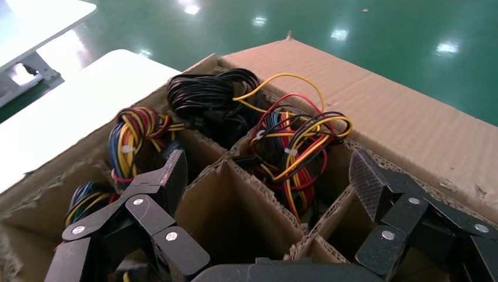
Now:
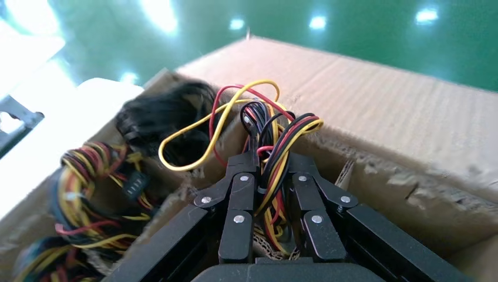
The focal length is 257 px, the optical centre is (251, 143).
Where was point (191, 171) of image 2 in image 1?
[229, 149]
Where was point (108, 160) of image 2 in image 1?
[154, 125]
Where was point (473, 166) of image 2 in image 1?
[479, 187]
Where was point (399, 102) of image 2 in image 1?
[421, 122]
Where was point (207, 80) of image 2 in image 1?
[252, 71]
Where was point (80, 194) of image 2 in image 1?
[133, 150]
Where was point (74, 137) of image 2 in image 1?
[94, 101]
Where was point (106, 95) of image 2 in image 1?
[130, 66]
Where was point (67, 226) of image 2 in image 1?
[120, 174]
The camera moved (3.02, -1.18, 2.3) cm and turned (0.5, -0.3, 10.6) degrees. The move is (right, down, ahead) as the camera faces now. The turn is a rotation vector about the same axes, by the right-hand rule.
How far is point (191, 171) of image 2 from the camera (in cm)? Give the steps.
In image 1: (229, 149)
Lens distortion: small
Without the rotation = (229, 149) rotated by (-0.5, 0.3, -10.6) degrees = (232, 155)
Disparity in x = 232 - 191 = 41 px
Pixels from centre = 232 - 251 = -19 px
Depth = (focal length · move right - pixels from centre · move ahead) / disparity = (257 · 3.02 - (-19) · 2.3) / 41 = (776.14 - (-43.7)) / 41 = 819.84 / 41 = 20.0 cm
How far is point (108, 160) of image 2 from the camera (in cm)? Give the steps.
In image 1: (154, 125)
Lens distortion: small
Without the rotation = (154, 125) rotated by (-0.5, 0.3, -10.6) degrees = (154, 145)
Disparity in x = 154 - 108 = 46 px
Pixels from centre = 154 - 251 = -97 px
Depth = (focal length · move right - pixels from centre · move ahead) / disparity = (257 · 3.02 - (-97) · 2.3) / 46 = (776.14 - (-223.1)) / 46 = 999.24 / 46 = 21.7 cm
